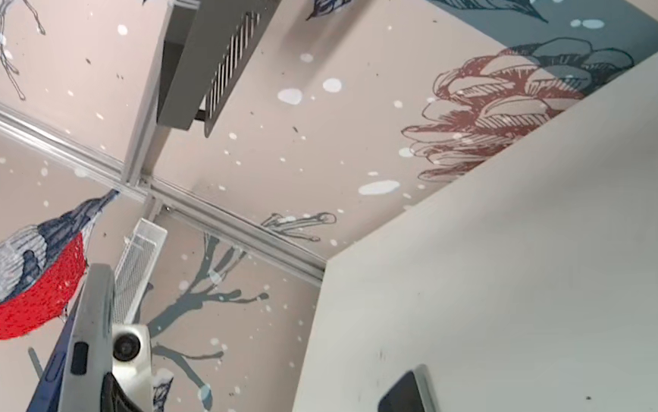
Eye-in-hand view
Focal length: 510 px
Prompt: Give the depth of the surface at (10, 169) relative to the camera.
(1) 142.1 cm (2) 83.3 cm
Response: (2)

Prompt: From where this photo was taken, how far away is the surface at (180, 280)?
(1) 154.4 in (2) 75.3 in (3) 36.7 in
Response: (3)

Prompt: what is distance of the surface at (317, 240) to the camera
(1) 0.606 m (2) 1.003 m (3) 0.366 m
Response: (2)

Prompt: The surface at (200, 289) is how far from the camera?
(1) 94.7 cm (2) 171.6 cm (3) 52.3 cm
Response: (1)

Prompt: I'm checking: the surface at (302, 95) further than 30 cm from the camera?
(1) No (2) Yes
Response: (2)

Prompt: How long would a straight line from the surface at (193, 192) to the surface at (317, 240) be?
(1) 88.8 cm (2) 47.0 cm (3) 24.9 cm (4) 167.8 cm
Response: (3)

